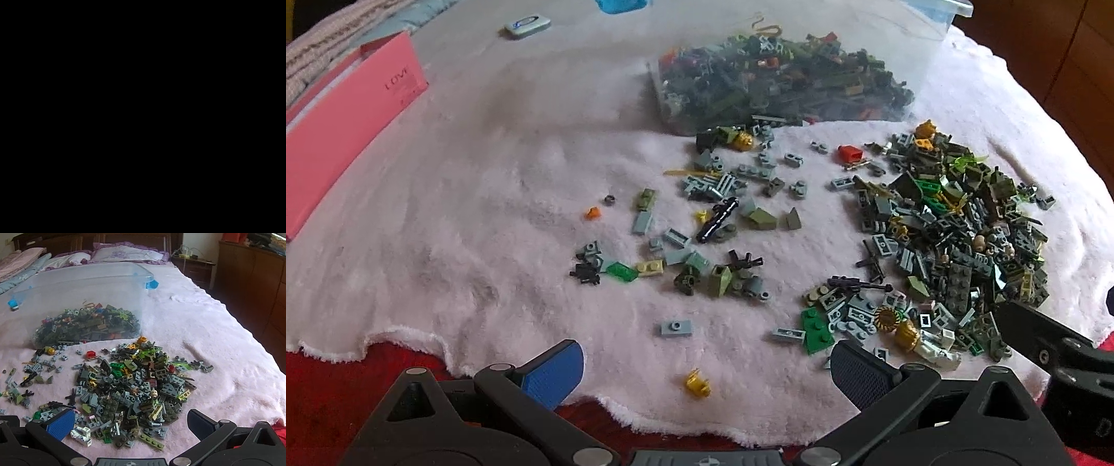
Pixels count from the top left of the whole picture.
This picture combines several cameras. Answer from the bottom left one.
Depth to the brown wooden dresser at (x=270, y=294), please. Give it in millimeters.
1053
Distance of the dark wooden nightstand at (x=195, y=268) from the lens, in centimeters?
163.3
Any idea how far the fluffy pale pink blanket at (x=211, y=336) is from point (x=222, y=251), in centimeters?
190.7
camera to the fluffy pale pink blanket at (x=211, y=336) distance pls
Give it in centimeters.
39.9
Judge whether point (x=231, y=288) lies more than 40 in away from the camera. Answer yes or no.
yes
